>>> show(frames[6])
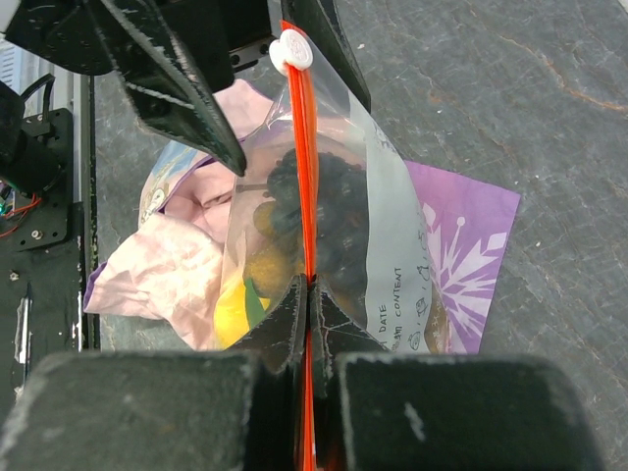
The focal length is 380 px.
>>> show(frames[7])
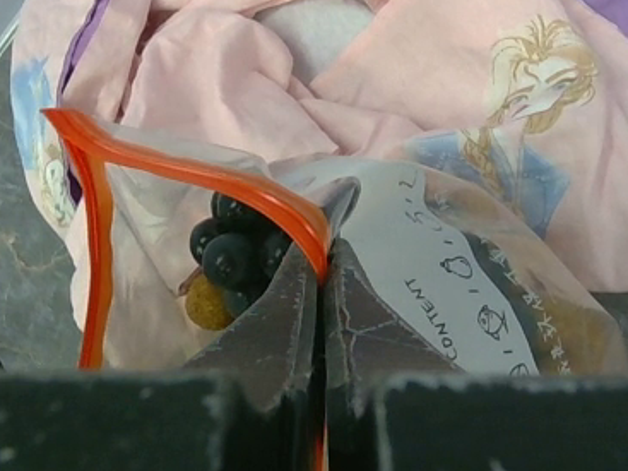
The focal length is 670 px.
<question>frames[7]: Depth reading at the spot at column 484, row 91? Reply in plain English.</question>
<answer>The distance between the lens and the spot at column 484, row 91 is 0.357 m.</answer>
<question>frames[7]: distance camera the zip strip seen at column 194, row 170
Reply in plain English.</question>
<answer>The zip strip seen at column 194, row 170 appears at a camera distance of 0.131 m.</answer>
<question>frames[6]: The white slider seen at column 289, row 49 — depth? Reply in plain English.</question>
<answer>The z-distance from the camera to the white slider seen at column 289, row 49 is 0.133 m.</answer>
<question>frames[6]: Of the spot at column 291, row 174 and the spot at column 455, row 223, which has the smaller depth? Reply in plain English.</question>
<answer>Between the spot at column 291, row 174 and the spot at column 455, row 223, the one more in the foreground is the spot at column 291, row 174.</answer>
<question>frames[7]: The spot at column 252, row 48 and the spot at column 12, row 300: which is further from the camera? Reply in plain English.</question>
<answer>For the spot at column 252, row 48 versus the spot at column 12, row 300, the deeper object is the spot at column 12, row 300.</answer>
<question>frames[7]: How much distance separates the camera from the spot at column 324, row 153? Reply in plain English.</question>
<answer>The distance between the camera and the spot at column 324, row 153 comes out to 0.360 m.</answer>
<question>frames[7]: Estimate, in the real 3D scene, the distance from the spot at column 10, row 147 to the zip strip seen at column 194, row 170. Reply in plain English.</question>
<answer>The distance from the spot at column 10, row 147 to the zip strip seen at column 194, row 170 is 0.483 m.</answer>
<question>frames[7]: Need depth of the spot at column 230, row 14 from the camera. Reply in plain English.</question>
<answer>From the lens, the spot at column 230, row 14 is about 0.412 m away.</answer>
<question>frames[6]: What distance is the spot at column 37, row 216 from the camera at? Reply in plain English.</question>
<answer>In camera coordinates, the spot at column 37, row 216 has a depth of 0.460 m.</answer>
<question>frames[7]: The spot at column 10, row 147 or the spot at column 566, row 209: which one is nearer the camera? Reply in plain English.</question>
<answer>Between the spot at column 10, row 147 and the spot at column 566, row 209, the lens is nearest to the spot at column 566, row 209.</answer>
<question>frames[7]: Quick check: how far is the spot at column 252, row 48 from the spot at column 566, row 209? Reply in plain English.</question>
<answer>A straight line from the spot at column 252, row 48 to the spot at column 566, row 209 would be 0.211 m long.</answer>
